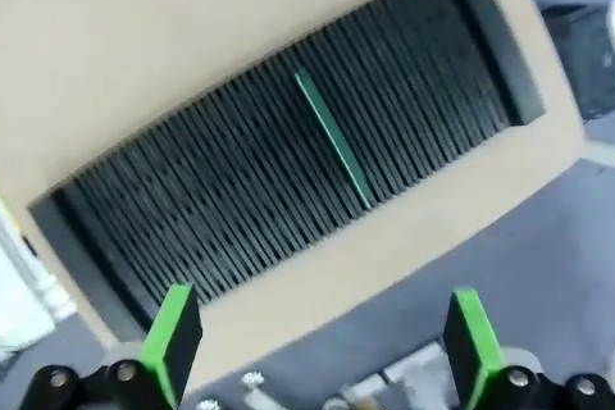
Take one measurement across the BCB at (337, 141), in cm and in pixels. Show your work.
True span ~ 14.2 cm
Opposite edges: (299, 71), (371, 203)
Span in pixels = sqrt((371 - 299)**2 + (203 - 71)**2) = 150 px
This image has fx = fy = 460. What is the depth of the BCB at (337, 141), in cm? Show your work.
Distance = focal length * true span / span in pixels = 460 * 14.2 / 150 = 43.5 cm
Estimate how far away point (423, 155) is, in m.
0.436
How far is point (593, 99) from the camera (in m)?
1.009
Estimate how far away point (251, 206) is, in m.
0.421
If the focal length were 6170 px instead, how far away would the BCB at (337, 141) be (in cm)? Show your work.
Distance = focal length * true span / span in pixels = 6170 * 14.2 / 150 = 584.1 cm
